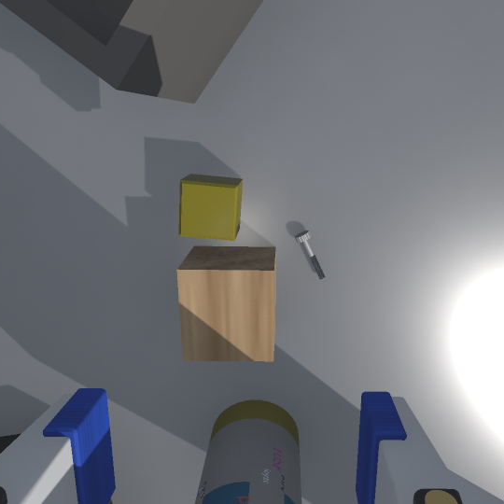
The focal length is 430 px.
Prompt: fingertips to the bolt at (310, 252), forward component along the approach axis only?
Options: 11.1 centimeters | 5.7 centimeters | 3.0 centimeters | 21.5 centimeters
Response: 11.1 centimeters

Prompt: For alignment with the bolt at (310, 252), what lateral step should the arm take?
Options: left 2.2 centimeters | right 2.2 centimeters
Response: right 2.2 centimeters

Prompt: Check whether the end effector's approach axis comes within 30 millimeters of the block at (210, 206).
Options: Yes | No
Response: No

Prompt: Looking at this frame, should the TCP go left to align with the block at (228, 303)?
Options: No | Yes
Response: Yes

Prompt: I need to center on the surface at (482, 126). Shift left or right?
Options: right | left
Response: right

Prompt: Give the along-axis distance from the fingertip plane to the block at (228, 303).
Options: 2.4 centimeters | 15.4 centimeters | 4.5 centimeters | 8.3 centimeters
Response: 8.3 centimeters

